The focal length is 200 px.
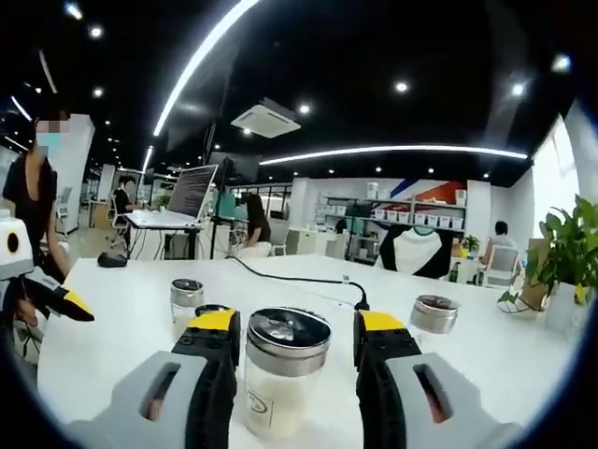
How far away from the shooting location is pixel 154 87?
79.78 inches

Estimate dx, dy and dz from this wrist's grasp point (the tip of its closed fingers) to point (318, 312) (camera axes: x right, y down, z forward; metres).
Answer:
(0.032, 0.129, 0.254)

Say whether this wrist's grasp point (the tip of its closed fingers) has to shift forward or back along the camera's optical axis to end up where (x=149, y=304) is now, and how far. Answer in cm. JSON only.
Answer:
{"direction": "forward", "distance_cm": 13.2}

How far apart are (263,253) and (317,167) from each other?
13.292 feet

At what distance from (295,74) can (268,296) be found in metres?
2.782

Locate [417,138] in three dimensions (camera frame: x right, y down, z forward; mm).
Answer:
(2385, -1708, 3142)

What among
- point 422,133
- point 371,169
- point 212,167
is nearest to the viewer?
point 212,167

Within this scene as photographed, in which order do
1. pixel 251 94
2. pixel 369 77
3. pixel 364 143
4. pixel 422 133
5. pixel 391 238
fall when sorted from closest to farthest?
pixel 391 238, pixel 369 77, pixel 251 94, pixel 422 133, pixel 364 143

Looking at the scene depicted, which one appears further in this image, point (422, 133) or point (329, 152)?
point (329, 152)

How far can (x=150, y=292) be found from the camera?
306 mm

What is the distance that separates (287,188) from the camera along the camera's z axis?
5.772m

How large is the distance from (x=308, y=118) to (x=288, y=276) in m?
3.427

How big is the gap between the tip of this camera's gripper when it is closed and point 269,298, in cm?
32.9

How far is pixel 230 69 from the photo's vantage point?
520mm

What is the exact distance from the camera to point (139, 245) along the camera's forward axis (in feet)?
5.027

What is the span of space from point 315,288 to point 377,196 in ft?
16.392

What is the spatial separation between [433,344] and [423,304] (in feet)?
0.151

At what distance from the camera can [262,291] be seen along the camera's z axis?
46.6cm

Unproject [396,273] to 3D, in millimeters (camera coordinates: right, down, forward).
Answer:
(471, 233, 836)

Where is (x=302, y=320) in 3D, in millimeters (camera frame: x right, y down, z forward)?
(3, 62, 118)

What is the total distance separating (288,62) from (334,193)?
4123 mm

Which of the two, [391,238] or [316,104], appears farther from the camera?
[316,104]

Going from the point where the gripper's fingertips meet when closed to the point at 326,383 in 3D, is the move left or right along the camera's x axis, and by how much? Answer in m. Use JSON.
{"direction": "right", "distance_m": 0.023}

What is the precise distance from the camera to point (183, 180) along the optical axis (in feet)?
2.683

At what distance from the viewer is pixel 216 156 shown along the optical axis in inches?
76.87

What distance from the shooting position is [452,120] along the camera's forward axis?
7.015 ft

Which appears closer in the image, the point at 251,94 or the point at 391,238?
the point at 391,238
